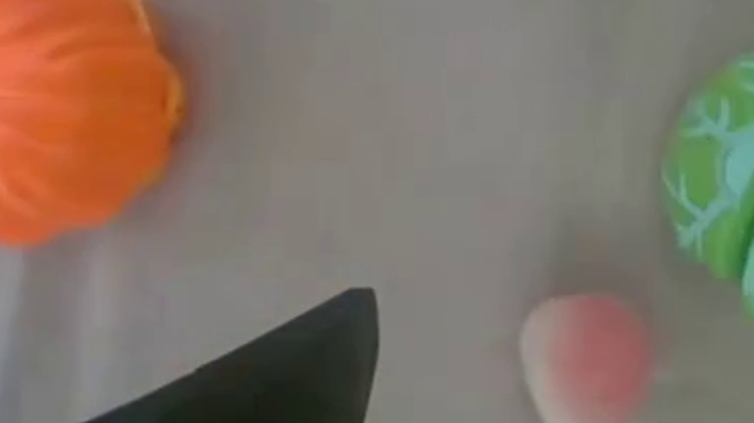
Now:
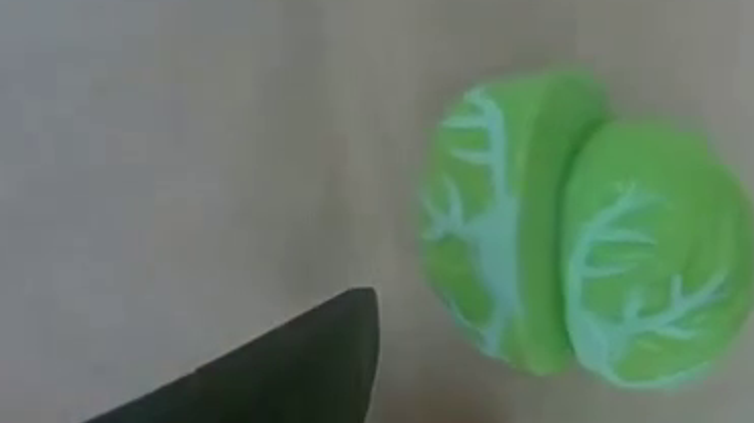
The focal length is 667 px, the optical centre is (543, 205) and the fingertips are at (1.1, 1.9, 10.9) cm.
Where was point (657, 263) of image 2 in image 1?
out of view
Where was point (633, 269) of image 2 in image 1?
out of view
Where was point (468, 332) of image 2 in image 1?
[681, 210]
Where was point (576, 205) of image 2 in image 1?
out of view
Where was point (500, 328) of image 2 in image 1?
[713, 216]
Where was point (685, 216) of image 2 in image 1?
out of view
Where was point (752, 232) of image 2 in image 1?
out of view
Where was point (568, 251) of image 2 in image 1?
out of view
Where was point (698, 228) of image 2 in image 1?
out of view
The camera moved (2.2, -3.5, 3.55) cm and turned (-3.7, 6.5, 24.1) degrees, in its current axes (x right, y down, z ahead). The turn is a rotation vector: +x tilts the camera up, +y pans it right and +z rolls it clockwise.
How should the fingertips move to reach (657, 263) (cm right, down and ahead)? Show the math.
Match in image 1: out of view, so can't triangulate
Depth ≈ 9.9 cm
Right of the camera = (x - centre x) * depth / focal length = (657 - 543) * 9.9 / 667 = 1.7 cm
Down from the camera = (y - centre y) * depth / focal length = (263 - 205) * 9.9 / 667 = 0.9 cm
Offset = (right, down, depth) - fingertips = (1.7, 0.9, 9.9) - (1.1, 1.9, 10.9) = (0.6, -1.0, -1.0) cm
Between the fingers? maybe
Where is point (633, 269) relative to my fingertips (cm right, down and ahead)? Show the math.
Match in image 1: out of view, so can't triangulate
Depth ≈ 9.9 cm
Right of the camera = (x - centre x) * depth / focal length = (633 - 543) * 9.9 / 667 = 1.3 cm
Down from the camera = (y - centre y) * depth / focal length = (269 - 205) * 9.9 / 667 = 0.9 cm
Offset = (right, down, depth) - fingertips = (1.3, 0.9, 9.9) - (1.1, 1.9, 10.9) = (0.2, -1.0, -1.0) cm
Between the fingers? maybe
